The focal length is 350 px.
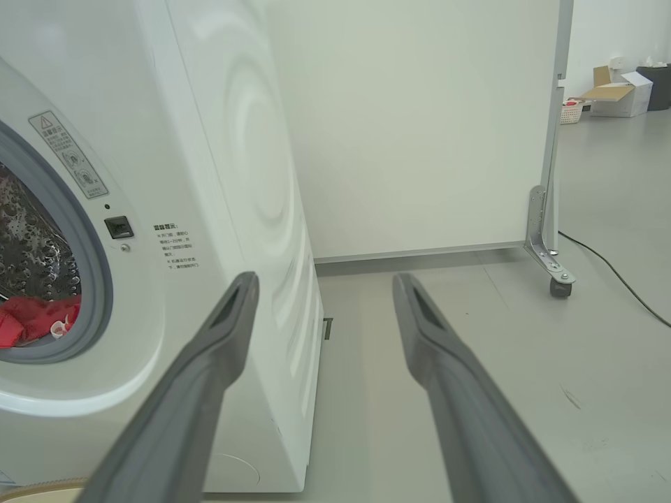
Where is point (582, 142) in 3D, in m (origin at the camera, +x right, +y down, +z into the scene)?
(1.503, -0.663, 2.220)

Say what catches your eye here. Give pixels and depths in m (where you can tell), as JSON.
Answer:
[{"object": "bin", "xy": [663, 88], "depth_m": 2.857}, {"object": "dark cable", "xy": [654, 314]}]

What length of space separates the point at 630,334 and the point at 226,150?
871mm

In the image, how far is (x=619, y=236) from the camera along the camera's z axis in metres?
1.100

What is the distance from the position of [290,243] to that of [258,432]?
1.019 feet

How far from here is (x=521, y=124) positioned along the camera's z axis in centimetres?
87.0

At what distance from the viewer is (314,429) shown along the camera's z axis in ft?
2.028

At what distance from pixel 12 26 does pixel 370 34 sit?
0.718 m

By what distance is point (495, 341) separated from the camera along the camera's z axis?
2.525 feet

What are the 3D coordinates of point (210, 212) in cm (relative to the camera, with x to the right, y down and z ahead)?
(-11.3, -3.5, 30.0)

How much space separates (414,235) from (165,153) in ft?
2.677

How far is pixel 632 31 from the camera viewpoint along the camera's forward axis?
9.640 feet

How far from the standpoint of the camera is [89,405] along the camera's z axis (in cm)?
41.3

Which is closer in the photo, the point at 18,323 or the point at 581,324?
the point at 18,323

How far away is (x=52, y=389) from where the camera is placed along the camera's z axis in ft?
1.368

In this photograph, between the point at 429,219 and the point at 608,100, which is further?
the point at 608,100

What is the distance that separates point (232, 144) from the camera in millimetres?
377
